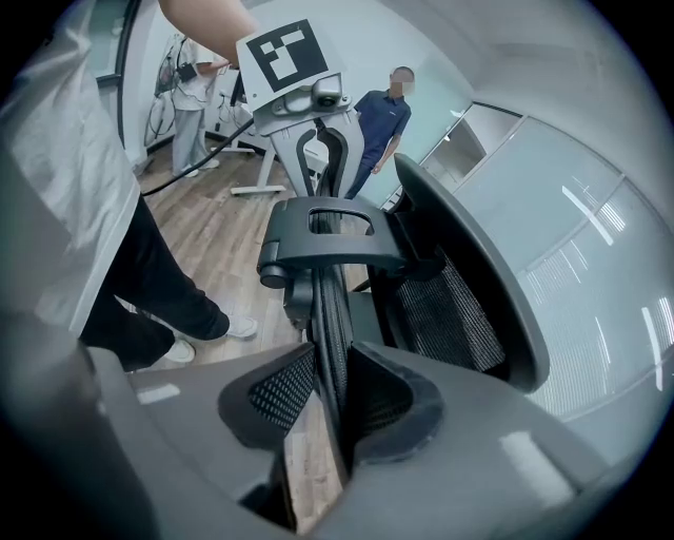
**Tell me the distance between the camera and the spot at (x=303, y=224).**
Approximately 0.126 m.

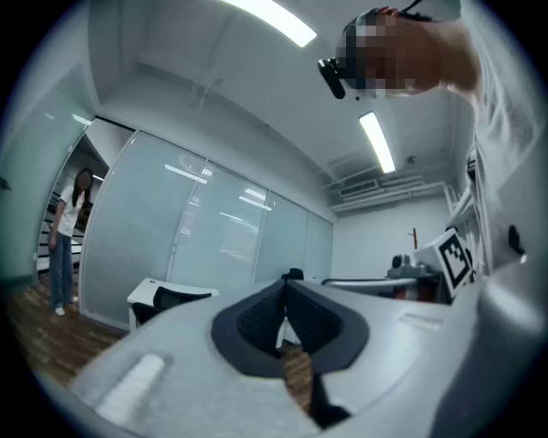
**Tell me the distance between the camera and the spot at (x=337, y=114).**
Approximately 1.760 m.

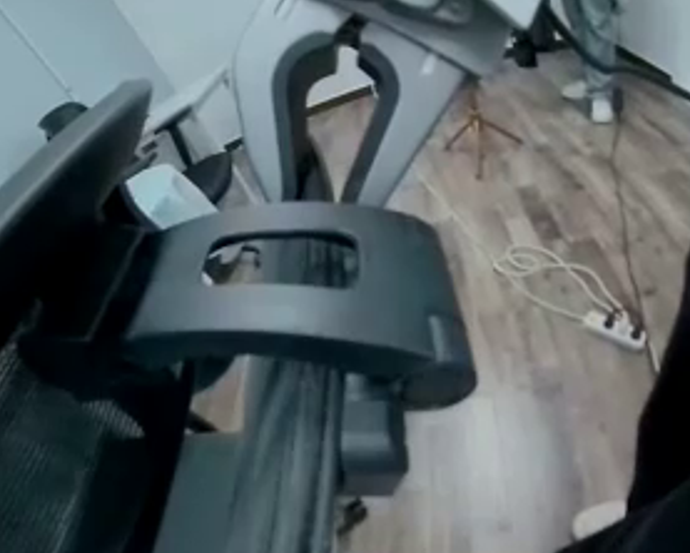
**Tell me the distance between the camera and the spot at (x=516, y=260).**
Approximately 1.563 m.

